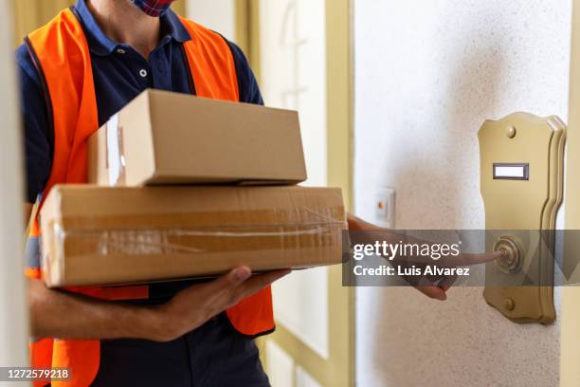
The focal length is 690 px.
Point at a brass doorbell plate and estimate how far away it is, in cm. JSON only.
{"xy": [522, 210], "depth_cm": 91.6}
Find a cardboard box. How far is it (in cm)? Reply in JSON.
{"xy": [186, 230], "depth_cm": 76.9}
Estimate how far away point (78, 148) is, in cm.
90.8
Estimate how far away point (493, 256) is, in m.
0.95
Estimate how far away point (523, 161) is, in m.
0.91
